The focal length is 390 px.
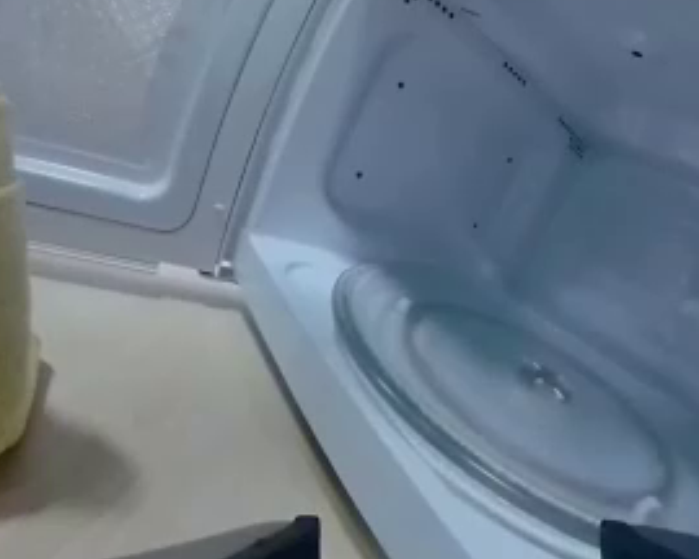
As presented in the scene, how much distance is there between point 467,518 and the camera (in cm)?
9.1

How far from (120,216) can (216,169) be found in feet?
0.197

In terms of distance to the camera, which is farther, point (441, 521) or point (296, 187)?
point (296, 187)

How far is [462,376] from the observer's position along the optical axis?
0.171 meters

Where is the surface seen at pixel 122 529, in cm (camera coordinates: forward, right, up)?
(10.8, -7.7, -7.6)

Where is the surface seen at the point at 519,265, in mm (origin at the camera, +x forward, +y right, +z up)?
(364, 167, 17)

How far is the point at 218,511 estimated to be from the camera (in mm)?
125

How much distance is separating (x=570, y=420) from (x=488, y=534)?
10.4cm

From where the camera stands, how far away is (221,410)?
0.172 m

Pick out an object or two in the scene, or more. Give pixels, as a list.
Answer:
- glass turntable plate [519,394]

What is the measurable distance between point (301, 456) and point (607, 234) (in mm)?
317

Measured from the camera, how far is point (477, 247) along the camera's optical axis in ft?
1.139

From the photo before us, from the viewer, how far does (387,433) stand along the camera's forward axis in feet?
0.379

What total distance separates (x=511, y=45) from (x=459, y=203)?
0.131m

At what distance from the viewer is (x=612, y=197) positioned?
0.996 feet

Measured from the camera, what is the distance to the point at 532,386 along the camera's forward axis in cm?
18.7

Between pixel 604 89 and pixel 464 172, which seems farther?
pixel 464 172

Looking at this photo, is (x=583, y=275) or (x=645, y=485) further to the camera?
(x=583, y=275)
